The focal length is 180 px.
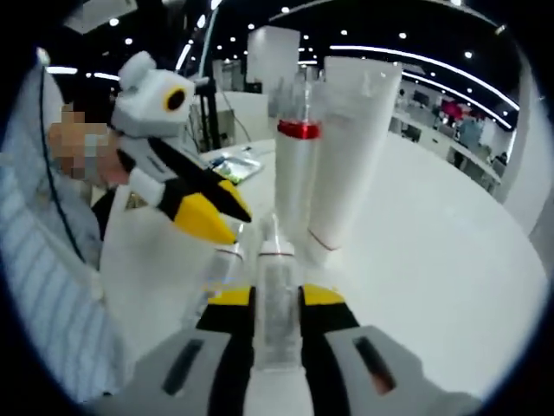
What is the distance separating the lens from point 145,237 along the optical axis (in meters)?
0.205

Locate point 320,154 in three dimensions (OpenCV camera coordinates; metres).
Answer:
(0.034, -0.041, 0.135)

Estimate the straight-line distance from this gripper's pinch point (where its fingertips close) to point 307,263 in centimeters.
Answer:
6.9

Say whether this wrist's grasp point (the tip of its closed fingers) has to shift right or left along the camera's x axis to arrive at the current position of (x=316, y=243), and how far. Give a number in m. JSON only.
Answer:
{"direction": "right", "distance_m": 0.027}

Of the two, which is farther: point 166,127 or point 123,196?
point 123,196

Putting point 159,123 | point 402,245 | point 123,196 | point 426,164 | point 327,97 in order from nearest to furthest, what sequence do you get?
point 327,97
point 159,123
point 402,245
point 123,196
point 426,164

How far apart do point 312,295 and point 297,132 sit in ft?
0.395

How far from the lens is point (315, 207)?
0.160 m

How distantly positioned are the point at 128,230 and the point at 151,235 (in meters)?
0.056

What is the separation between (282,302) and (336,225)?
0.077 metres

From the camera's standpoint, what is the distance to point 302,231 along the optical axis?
0.200 metres

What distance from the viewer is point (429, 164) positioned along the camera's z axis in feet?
1.609

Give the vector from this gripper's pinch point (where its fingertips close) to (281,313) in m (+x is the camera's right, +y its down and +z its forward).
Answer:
(-0.009, 0.013, -0.026)

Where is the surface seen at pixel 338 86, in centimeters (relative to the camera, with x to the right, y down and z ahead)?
(4.0, -8.0, 9.6)

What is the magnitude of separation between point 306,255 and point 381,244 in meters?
0.107

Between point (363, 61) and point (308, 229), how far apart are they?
15.5 centimetres

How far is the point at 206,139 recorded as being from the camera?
1440 millimetres

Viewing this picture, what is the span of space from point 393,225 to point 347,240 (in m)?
0.094

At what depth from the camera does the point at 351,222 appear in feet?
0.475

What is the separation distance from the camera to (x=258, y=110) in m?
1.844

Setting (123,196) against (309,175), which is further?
(123,196)

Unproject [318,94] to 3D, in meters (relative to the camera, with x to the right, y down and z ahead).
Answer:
(0.031, -0.085, 0.116)

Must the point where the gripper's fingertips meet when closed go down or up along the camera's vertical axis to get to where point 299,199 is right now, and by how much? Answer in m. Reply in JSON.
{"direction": "up", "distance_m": 0.062}

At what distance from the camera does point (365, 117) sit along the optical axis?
0.090 m

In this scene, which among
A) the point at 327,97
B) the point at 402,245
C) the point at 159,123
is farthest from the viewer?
the point at 402,245

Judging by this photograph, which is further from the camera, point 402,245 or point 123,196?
point 123,196

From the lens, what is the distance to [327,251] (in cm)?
16.6
